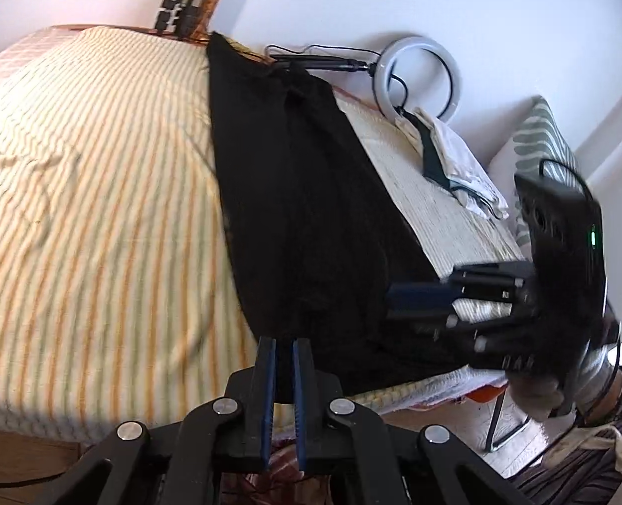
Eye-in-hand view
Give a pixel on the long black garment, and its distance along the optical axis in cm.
[306, 221], 26 centimeters
